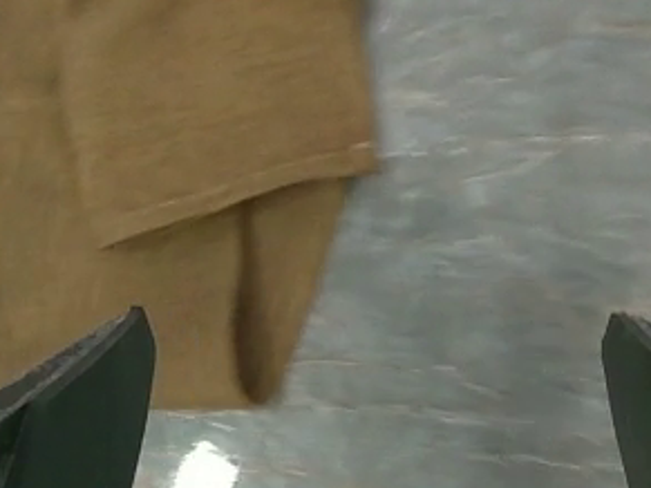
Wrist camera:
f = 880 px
**Question:** Estimate the distance from the camera to the point at (36, 164). Answer in millimetres. Tell me briefly.
**Answer:** Close to 359 mm.

**Question:** Need depth of the point at (625, 77) from the camera. Answer in millimetres. Answer in a sentence.
**Answer:** I'd estimate 337 mm.

**Question:** Let me know the depth of the point at (479, 307). Answer in millimetres. Tell me briefly.
**Answer:** Maybe 321 mm.

**Question:** What's the distance from my viewpoint to the point at (262, 388), in millimetres? Answer in a sentence.
**Answer:** The camera is 323 mm from the point at (262, 388).

